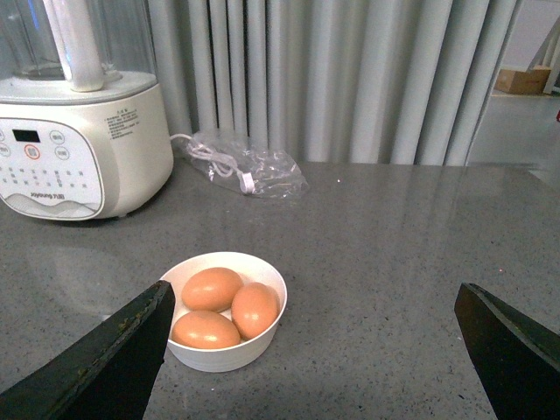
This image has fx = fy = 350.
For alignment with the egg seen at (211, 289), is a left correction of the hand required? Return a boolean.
true
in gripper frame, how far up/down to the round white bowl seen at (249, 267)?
down: 15.4 centimetres
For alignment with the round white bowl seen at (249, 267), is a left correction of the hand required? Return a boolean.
true
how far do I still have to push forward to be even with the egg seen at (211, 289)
16.8 centimetres
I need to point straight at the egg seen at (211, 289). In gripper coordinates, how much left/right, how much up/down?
left: 7.2 centimetres, then down: 15.2 centimetres
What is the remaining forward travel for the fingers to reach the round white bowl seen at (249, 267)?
20.3 centimetres
